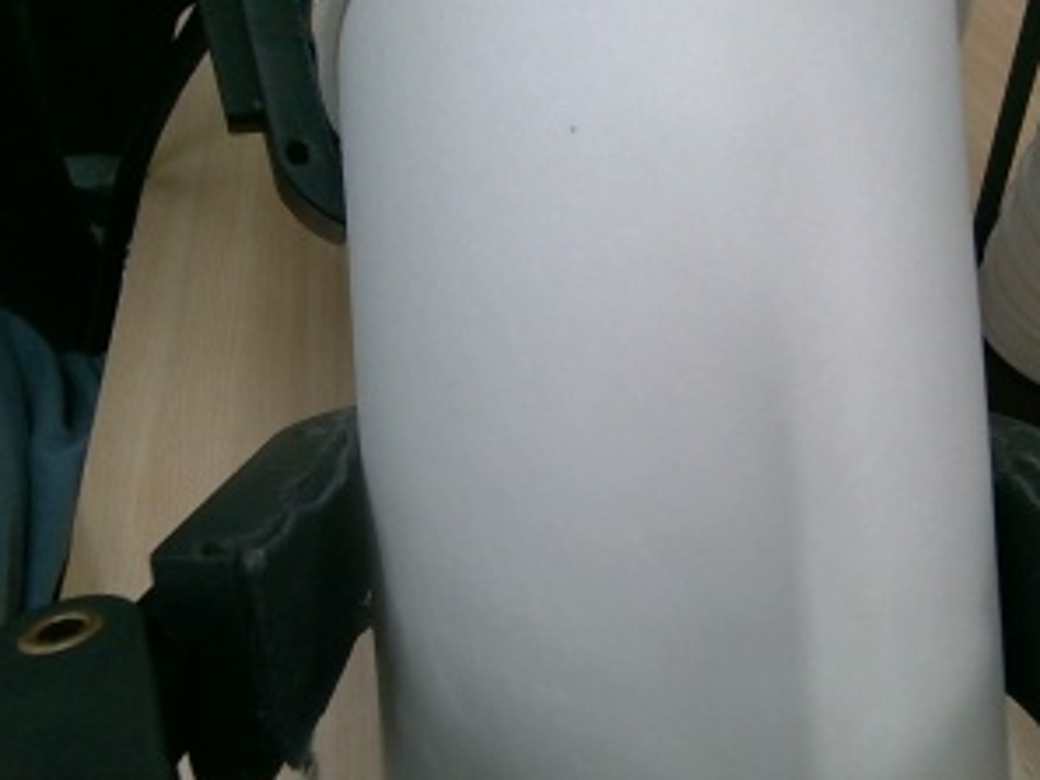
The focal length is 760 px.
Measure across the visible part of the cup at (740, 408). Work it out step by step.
Physical span ≈ 6.2 cm
Edge pixels: (363, 432), (982, 394)
Apparent span = √((982 − 363)² + (432 − 394)²) = 620 px
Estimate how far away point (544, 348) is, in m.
0.07
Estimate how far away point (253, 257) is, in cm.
31.0
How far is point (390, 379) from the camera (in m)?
0.07
